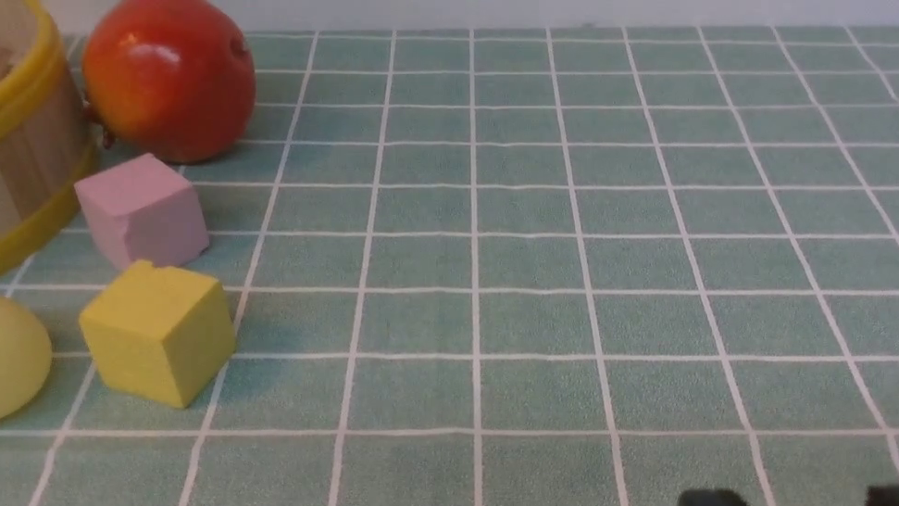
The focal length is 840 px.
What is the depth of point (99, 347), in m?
0.301
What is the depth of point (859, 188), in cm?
41.3
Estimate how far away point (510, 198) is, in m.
0.409
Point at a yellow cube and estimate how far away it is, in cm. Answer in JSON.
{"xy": [156, 322], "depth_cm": 29.0}
